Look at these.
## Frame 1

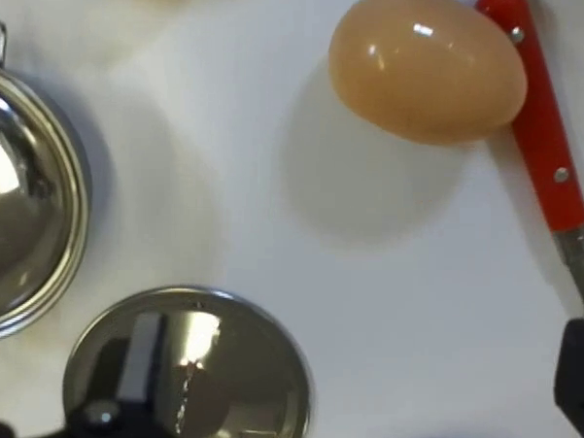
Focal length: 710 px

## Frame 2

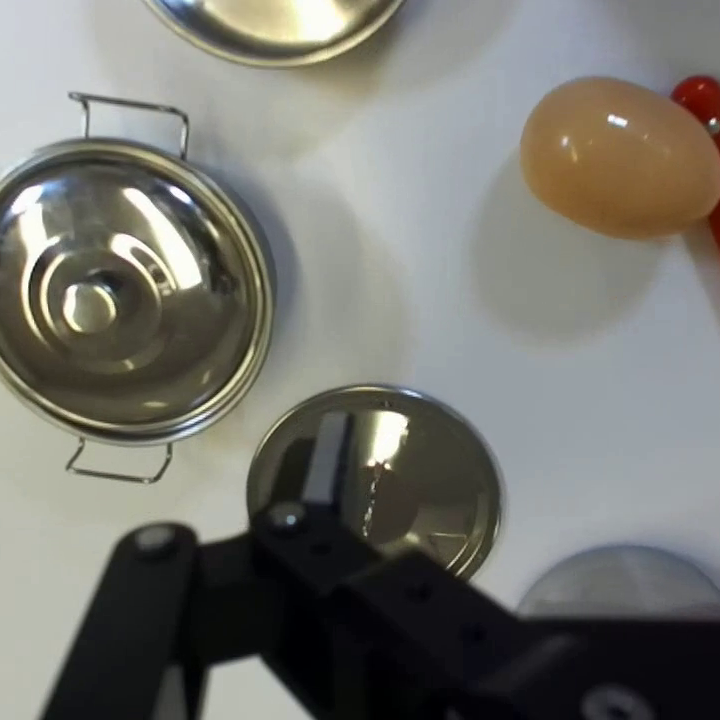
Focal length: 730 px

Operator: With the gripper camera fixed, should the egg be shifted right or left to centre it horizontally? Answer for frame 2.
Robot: left
